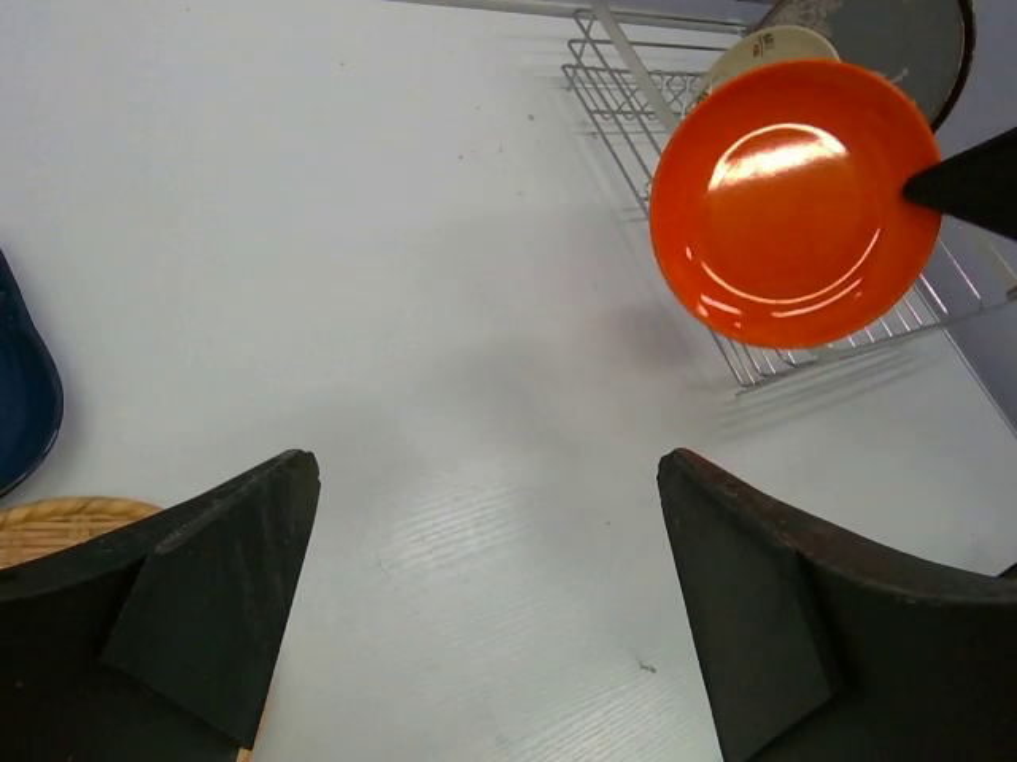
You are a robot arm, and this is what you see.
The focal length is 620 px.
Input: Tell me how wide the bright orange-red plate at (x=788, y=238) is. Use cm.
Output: 13.7 cm
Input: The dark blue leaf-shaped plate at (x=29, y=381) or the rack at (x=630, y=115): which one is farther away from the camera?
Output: the rack
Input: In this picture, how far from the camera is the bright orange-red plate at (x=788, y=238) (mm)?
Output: 338 mm
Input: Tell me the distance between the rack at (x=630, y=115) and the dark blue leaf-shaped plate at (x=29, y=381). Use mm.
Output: 567 mm
